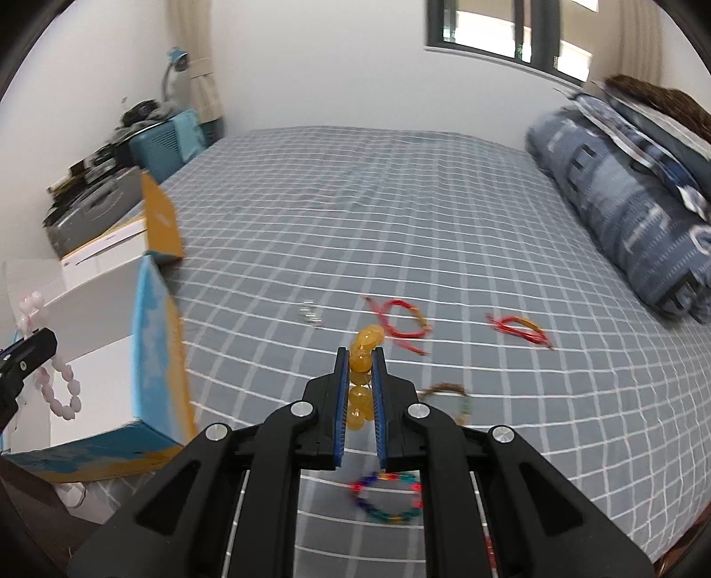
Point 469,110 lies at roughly 85.9 centimetres from the camera.
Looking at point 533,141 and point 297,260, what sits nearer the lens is point 297,260.
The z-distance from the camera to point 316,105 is 96.2 centimetres.
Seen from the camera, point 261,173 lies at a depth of 78.4 centimetres.
